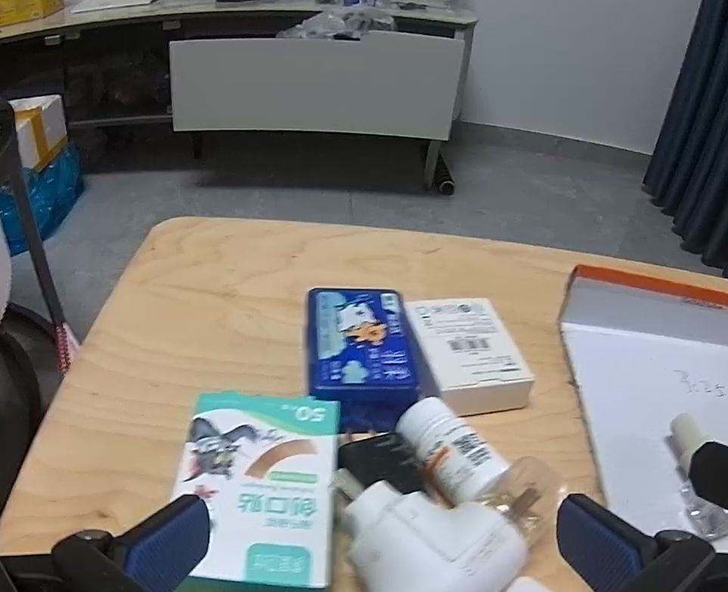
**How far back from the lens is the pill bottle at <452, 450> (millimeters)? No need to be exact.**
255mm.

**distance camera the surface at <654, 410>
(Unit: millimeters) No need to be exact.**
324mm.

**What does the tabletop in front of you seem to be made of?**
Light-coloured wood

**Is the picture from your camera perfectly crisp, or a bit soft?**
It is a bit soft, with small print looking blurry.

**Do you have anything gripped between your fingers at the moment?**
No, my fingers are spread apart and don't seem to be gripping anything.

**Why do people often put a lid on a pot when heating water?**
A lid keeps the heat in, so the water boils sooner.

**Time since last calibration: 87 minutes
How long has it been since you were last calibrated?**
It has been 87 minutes since my last calibration.

